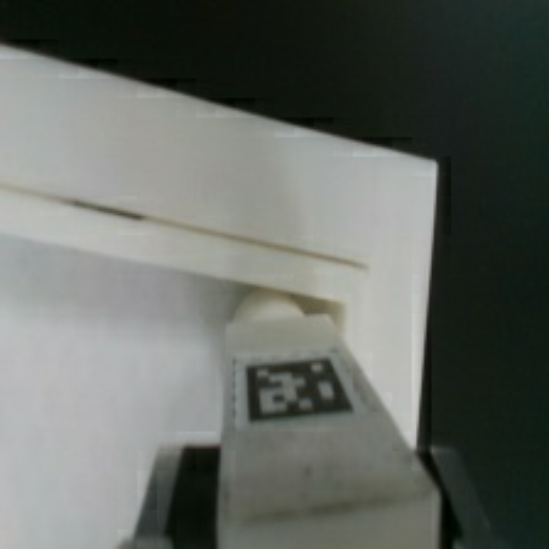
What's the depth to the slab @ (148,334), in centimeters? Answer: ~14.0 cm
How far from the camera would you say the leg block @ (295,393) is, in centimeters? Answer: ~7.7 cm
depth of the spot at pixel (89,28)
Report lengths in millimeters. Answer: ~133 mm
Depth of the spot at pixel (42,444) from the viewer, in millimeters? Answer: ~136 mm
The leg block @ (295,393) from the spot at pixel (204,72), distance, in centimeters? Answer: ~8.8 cm
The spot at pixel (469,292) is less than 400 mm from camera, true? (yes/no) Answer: yes
